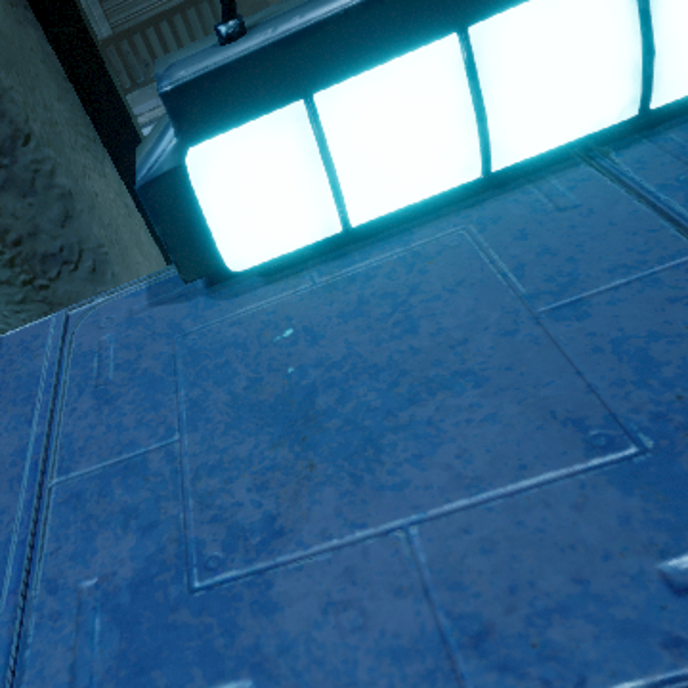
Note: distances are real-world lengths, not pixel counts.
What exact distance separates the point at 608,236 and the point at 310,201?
0.53 meters

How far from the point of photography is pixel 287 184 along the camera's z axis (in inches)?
47.6

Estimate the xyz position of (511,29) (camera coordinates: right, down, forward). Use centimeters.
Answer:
(27, -53, 120)

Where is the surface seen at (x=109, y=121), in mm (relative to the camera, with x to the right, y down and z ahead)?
(-1009, -934, 2612)

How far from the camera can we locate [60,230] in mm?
1919

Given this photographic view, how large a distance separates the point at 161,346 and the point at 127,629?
24.6 inches

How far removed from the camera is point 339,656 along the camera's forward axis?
27.7 inches

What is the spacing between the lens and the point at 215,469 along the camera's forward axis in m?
0.97

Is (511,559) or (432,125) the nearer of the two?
(511,559)

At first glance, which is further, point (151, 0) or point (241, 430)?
point (151, 0)

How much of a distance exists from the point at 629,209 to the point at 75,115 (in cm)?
198

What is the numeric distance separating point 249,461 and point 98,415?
381mm

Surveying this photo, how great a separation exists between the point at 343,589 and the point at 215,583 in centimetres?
19

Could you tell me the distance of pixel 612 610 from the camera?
69 centimetres

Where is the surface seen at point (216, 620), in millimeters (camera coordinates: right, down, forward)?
(-172, 374, 769)

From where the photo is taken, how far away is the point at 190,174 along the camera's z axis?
119 cm

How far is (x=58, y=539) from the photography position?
0.93 meters

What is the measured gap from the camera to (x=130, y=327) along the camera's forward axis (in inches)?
53.0

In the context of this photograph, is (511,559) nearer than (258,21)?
Yes

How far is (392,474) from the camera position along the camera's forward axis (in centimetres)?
89

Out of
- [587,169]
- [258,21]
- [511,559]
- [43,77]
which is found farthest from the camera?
[43,77]

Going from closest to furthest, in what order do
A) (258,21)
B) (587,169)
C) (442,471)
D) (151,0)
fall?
(442,471)
(258,21)
(587,169)
(151,0)

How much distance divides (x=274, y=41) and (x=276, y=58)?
26mm
